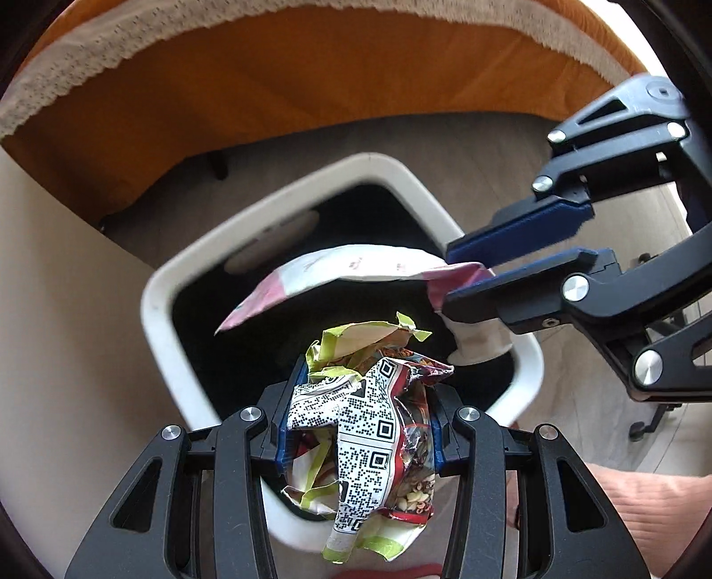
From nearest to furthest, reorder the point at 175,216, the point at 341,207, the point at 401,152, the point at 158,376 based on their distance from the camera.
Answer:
the point at 341,207 < the point at 158,376 < the point at 175,216 < the point at 401,152

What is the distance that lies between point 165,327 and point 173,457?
0.382 feet

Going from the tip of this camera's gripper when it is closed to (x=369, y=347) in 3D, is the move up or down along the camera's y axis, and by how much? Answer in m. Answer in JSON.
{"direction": "up", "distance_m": 0.019}

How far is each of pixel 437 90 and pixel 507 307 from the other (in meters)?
0.49

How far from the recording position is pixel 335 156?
1.734 ft

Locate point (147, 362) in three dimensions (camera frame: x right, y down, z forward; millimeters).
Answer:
(-272, 84, 273)

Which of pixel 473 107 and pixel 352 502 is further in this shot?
pixel 473 107

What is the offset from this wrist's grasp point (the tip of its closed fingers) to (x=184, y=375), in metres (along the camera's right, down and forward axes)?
(-0.103, 0.011, 0.005)

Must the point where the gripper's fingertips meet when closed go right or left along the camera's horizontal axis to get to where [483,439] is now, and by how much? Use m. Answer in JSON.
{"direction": "right", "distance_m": 0.035}

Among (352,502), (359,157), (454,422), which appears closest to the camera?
(352,502)

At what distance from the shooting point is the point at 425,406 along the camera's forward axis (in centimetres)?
8.2

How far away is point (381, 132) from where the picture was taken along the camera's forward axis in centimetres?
55.7

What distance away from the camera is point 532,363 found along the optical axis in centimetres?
14.9

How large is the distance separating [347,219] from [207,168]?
50.4cm

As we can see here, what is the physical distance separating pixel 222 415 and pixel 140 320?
259 millimetres

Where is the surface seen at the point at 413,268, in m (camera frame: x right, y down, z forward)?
(0.023, -0.012, 0.106)

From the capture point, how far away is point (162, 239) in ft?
1.50

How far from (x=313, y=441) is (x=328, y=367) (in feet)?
0.08

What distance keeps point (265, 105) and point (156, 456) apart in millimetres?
435

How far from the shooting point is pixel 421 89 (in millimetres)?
363

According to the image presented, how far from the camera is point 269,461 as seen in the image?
6.1 cm

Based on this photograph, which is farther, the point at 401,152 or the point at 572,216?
the point at 401,152

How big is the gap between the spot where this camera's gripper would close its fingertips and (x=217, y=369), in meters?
0.11

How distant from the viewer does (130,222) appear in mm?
459

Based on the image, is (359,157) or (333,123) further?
(333,123)

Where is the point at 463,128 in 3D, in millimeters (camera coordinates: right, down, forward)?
(286, -456, 591)

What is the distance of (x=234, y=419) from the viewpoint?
0.07 meters
